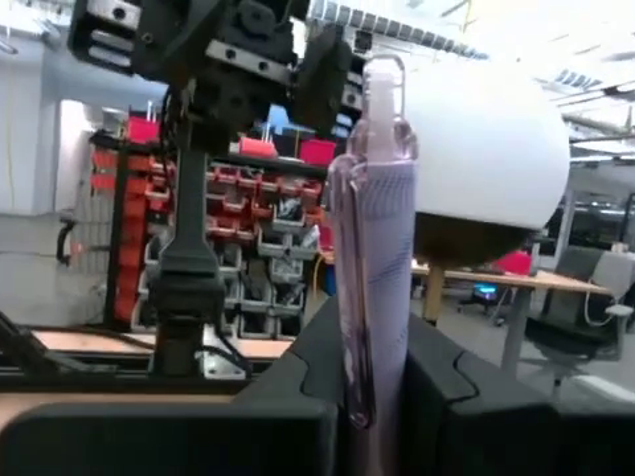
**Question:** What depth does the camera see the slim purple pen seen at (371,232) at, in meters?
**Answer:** 0.061 meters.

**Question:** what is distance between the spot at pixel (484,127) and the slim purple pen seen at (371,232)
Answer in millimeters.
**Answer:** 335 millimeters.

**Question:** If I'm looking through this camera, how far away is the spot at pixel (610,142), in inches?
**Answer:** 190.2 inches.

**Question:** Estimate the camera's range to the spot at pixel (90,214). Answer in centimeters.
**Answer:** 240.9 centimeters.

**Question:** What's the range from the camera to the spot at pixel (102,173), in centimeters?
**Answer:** 236.2 centimeters.

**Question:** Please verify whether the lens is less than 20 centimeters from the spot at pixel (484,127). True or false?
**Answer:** False.

